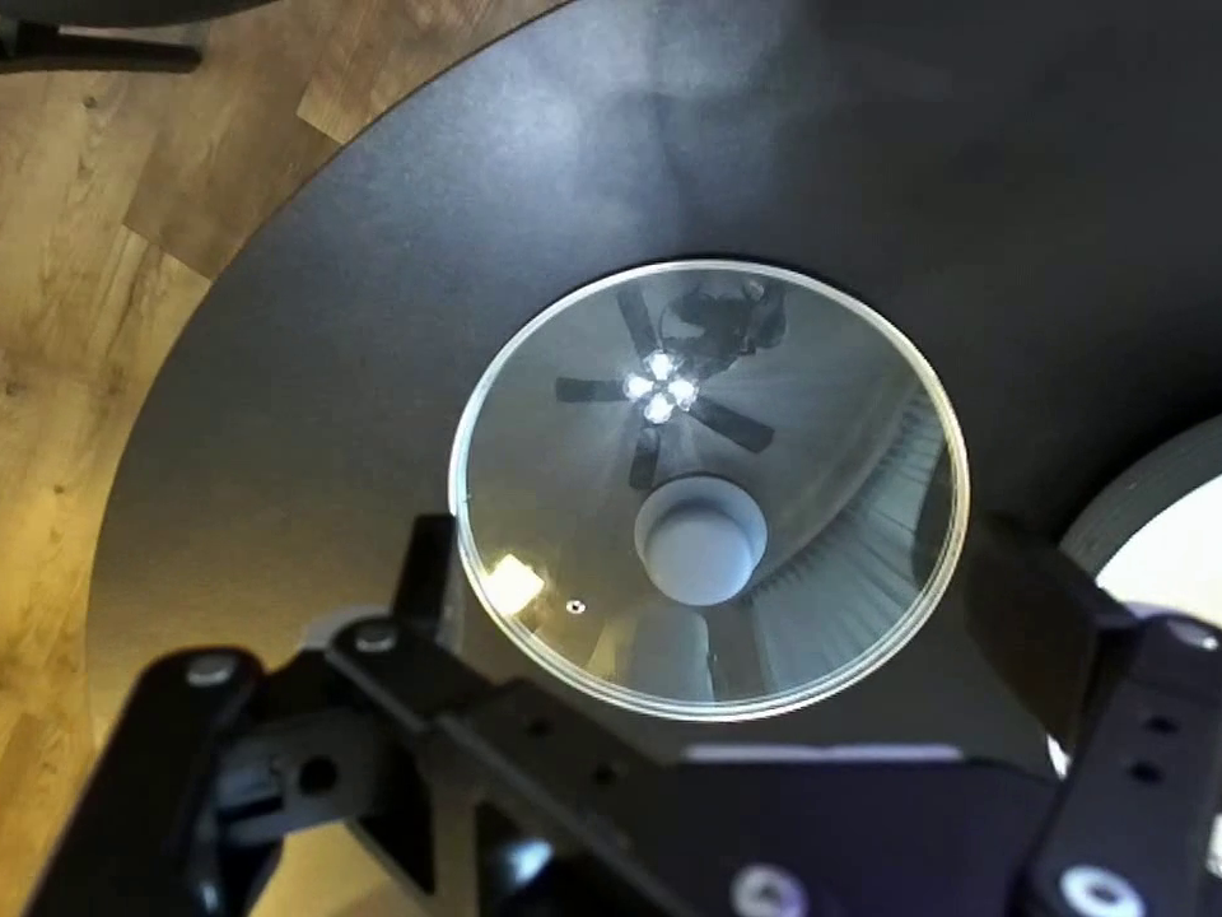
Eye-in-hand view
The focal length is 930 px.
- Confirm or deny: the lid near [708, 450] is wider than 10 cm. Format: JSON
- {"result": true}
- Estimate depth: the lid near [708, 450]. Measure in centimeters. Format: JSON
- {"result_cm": 49}
